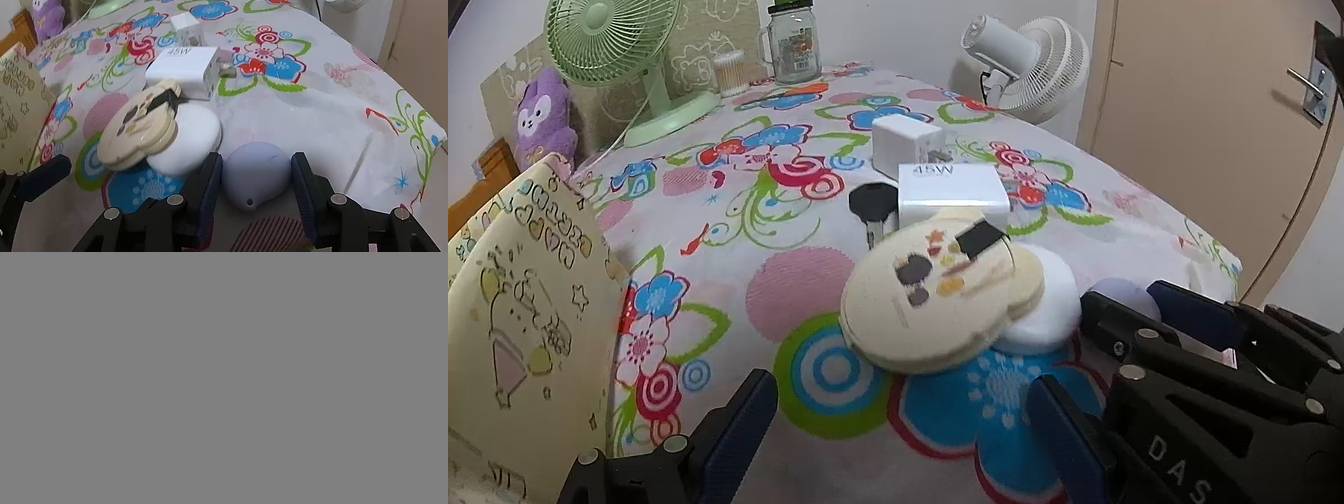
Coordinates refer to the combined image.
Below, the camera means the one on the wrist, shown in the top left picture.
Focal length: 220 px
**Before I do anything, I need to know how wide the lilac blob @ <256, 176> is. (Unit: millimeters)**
40 millimeters

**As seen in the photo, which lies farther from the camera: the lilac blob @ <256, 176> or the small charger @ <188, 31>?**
the small charger

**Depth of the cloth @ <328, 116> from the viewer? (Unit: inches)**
5.8 inches

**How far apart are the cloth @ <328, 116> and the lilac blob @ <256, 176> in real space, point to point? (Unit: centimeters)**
7.0 centimeters

